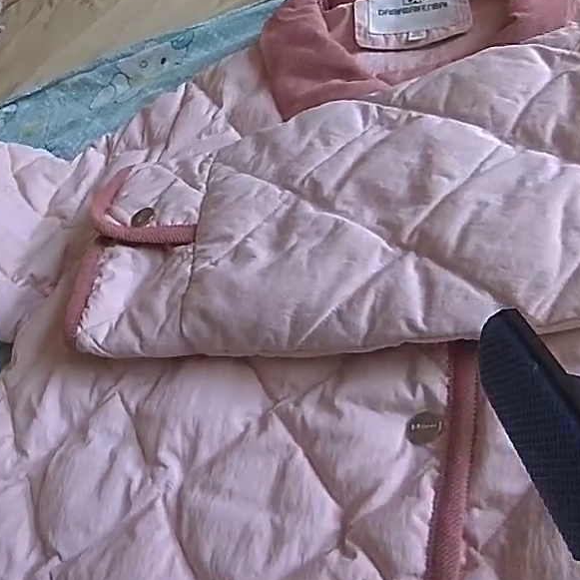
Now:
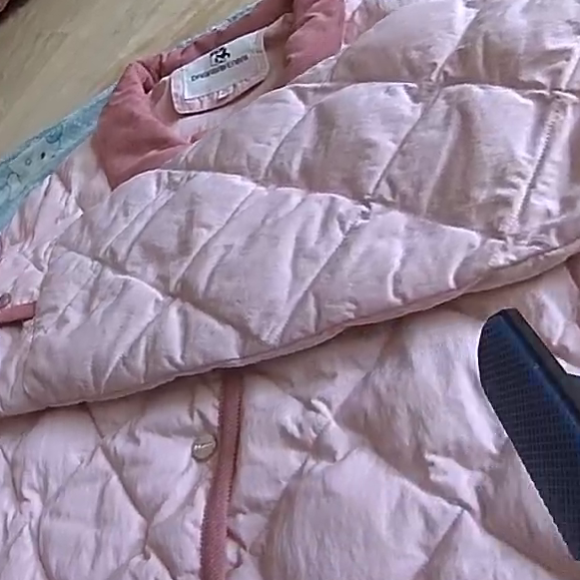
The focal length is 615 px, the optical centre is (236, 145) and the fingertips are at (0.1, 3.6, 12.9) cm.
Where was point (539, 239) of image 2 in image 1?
out of view
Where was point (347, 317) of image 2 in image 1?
out of view
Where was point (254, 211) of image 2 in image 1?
[504, 169]
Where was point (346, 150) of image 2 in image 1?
out of view
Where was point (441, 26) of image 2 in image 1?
out of view
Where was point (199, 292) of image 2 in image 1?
[448, 249]
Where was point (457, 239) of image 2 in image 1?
out of view
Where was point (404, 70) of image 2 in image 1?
out of view
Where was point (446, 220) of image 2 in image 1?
out of view
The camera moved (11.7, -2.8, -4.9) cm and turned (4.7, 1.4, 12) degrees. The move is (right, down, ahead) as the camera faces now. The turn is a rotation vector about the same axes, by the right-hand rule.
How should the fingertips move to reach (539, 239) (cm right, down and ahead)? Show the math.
Match in image 1: out of view, so can't triangulate
Estimated depth ≈ 22.6 cm
Right of the camera ≈ 12.3 cm
Down from the camera ≈ 3.8 cm
Offset = (right, down, depth) − fingertips = (12.3, 3.8, 22.6) − (0.1, 3.6, 12.9) = (12.2, 0.2, 9.7) cm
Between the fingers? no
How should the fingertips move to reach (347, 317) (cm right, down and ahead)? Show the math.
Match in image 1: out of view, so can't triangulate
Estimated depth ≈ 25.6 cm
Right of the camera ≈ 4.8 cm
Down from the camera ≈ 7.5 cm
Offset = (right, down, depth) − fingertips = (4.8, 7.5, 25.6) − (0.1, 3.6, 12.9) = (4.7, 3.9, 12.7) cm
Between the fingers? no
